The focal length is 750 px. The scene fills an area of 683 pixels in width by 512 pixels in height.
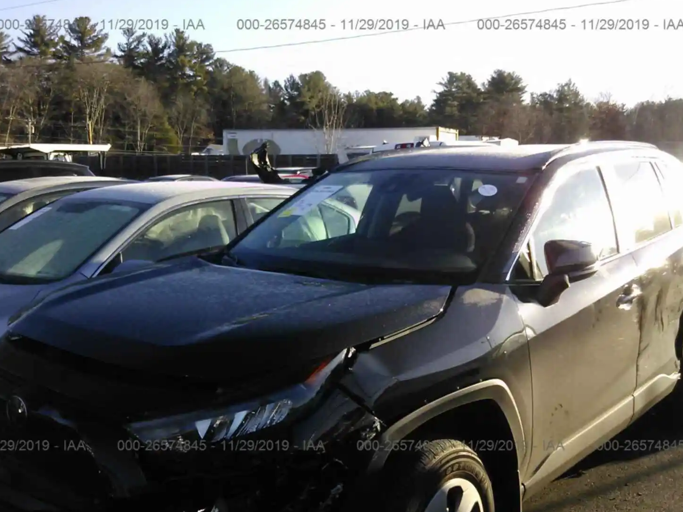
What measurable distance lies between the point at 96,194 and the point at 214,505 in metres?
3.73

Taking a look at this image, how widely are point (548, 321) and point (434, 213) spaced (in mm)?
804

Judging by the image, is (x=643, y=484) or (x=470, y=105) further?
(x=470, y=105)

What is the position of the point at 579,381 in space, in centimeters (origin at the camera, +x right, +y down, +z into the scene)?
(107, 56, 335)

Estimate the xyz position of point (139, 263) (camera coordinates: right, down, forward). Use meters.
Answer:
(-1.05, 0.04, 3.91)

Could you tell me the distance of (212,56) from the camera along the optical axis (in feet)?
239

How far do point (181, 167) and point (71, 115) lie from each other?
1704cm

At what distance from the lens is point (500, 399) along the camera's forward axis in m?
2.82

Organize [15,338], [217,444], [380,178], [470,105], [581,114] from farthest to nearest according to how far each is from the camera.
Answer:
[470,105]
[581,114]
[380,178]
[15,338]
[217,444]

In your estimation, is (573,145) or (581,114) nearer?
(573,145)

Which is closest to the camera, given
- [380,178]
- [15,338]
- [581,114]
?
[15,338]

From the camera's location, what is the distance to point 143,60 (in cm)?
6850

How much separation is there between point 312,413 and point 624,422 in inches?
87.7

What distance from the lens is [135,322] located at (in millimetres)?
2640

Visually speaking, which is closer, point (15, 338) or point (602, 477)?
point (15, 338)

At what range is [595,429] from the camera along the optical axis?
3560 mm

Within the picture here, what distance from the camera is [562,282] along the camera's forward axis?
3.12 m

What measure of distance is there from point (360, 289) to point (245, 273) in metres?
0.60

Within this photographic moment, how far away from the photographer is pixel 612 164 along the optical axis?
4149mm

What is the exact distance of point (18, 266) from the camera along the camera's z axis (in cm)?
478

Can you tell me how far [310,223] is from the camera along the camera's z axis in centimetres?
401

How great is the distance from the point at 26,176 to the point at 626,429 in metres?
8.44

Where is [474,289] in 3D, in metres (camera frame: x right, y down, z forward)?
(0.53, 0.14, 3.00)
